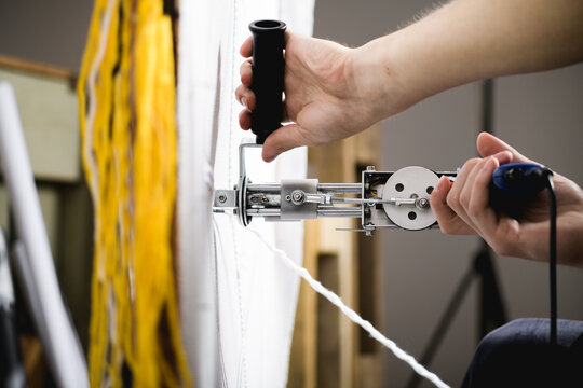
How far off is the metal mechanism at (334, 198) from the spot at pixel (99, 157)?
About 39.9 cm
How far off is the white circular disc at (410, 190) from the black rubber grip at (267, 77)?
About 19.4 cm
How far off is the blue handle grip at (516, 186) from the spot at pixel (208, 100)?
About 35.4 cm
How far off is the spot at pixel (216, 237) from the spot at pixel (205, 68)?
About 19.4 cm
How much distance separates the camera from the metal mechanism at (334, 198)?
About 68.8 cm
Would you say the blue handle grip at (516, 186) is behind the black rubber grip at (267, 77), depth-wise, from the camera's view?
No
